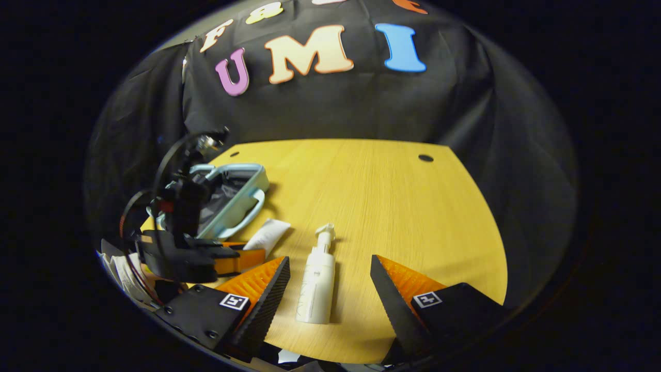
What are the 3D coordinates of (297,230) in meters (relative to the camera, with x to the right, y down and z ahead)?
(-0.067, 0.093, 0.326)

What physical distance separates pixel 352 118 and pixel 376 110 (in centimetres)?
11.1

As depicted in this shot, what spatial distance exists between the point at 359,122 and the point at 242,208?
0.571 m

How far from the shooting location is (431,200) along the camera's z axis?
0.339 meters

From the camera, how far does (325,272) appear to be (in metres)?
0.211

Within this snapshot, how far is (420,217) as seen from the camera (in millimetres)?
307

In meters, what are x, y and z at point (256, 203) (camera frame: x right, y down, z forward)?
(-0.197, 0.038, 0.410)

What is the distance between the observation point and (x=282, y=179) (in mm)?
490

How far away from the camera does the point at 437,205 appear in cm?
32.5

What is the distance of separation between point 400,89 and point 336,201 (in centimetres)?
54.9

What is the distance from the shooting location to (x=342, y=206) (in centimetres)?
36.8

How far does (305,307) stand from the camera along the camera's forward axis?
158 mm

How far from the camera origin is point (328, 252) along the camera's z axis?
0.253 meters

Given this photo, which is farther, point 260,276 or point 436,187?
point 436,187

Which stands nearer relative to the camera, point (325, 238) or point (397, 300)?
point (397, 300)

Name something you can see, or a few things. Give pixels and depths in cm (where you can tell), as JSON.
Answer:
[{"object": "open suitcase", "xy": [227, 199]}, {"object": "pump bottle", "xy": [316, 281], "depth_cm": 19.5}, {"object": "tube", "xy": [268, 234], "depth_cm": 28.8}]

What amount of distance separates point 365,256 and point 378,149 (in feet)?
1.500

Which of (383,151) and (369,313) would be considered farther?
(383,151)
